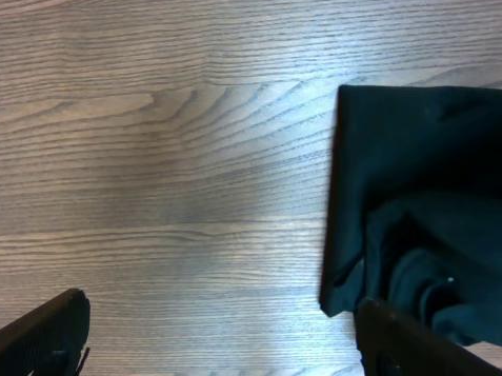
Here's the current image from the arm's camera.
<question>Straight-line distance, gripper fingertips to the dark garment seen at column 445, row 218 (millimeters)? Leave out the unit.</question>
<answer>277</answer>
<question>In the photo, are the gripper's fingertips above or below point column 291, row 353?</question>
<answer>above</answer>
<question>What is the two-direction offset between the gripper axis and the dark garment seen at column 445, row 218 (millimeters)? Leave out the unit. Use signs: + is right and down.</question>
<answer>(192, 82)</answer>
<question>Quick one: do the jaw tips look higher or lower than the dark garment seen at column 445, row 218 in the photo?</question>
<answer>lower</answer>
